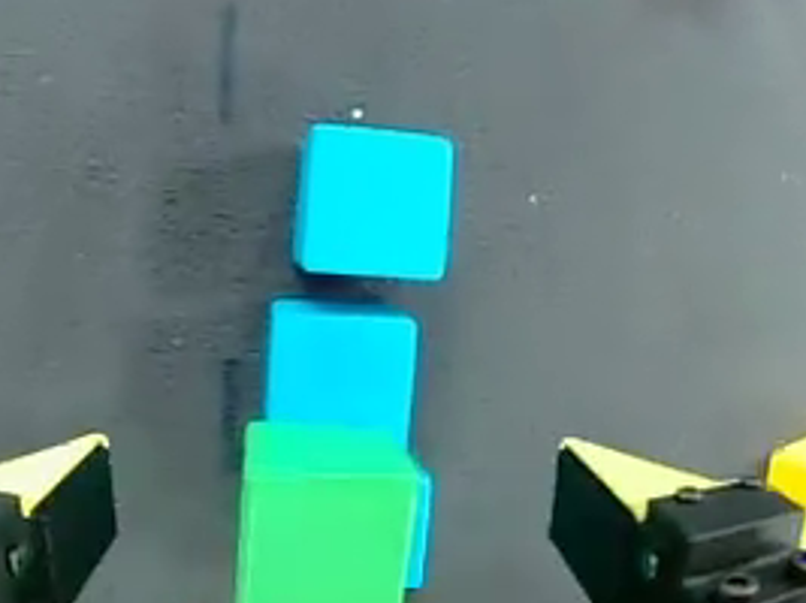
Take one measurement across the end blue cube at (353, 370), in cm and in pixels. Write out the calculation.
Real size: about 3.1 cm
Edge pixels: (266, 361), (416, 378)
Apparent size = sqrt((416 - 266)^2 + (378 - 361)^2) = 151 px
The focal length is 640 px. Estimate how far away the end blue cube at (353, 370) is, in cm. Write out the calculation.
Distance = focal length * real size / apparent size = 640 * 3.1 / 151 = 13.1 cm
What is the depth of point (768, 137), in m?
0.18
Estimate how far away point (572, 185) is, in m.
0.17
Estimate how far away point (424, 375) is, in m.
0.16
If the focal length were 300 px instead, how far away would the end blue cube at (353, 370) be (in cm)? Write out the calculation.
Distance = focal length * real size / apparent size = 300 * 3.1 / 151 = 6.2 cm
